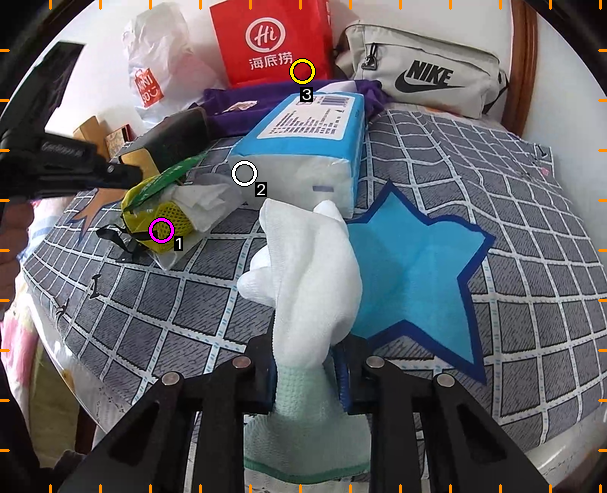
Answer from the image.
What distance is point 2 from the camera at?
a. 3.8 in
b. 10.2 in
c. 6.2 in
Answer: c
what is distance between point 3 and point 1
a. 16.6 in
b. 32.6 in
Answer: a
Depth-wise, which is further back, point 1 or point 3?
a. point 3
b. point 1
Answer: a
